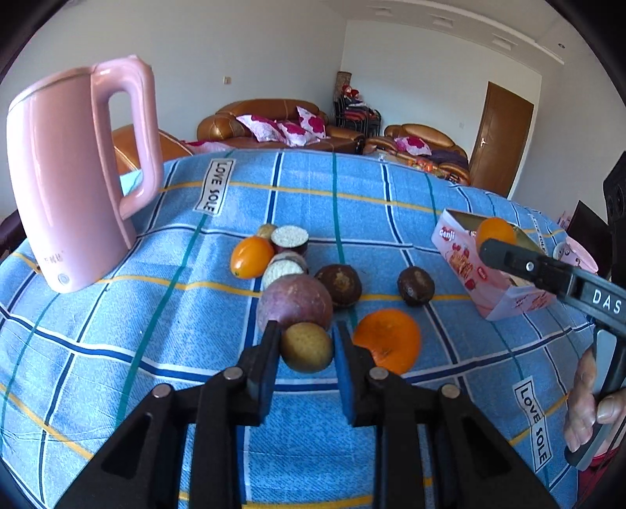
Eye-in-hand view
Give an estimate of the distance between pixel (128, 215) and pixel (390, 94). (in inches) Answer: 173 inches.
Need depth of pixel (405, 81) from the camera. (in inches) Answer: 111 inches.
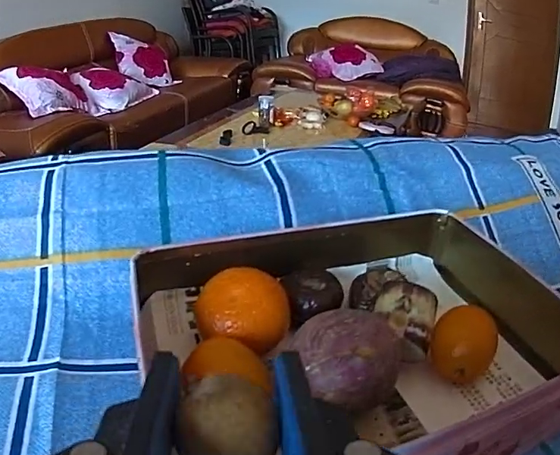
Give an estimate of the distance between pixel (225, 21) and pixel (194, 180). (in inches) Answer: 143 inches.
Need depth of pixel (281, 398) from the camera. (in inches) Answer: 4 inches.
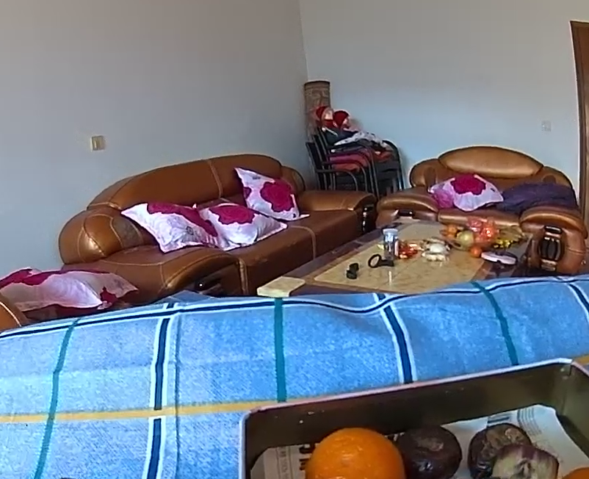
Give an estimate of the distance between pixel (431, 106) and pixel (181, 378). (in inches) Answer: 162 inches.
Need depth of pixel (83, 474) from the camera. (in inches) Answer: 8 inches.
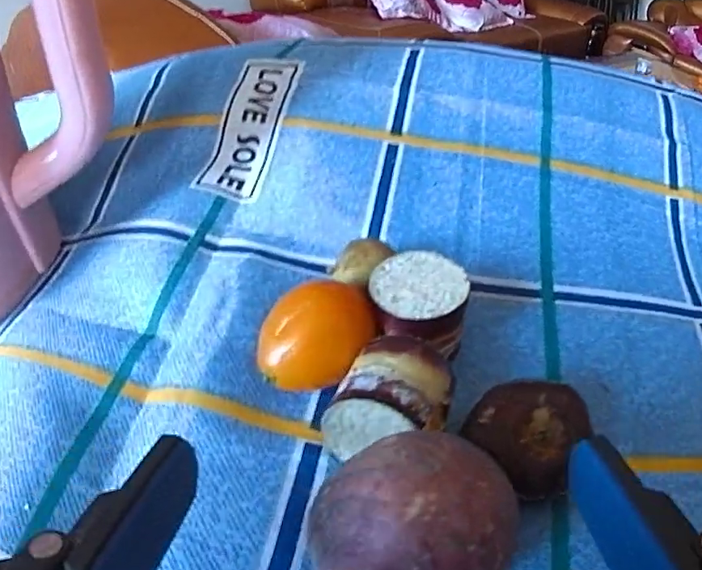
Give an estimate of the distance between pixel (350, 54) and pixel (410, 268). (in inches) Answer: 6 inches.
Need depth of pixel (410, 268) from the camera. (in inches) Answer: 7 inches.
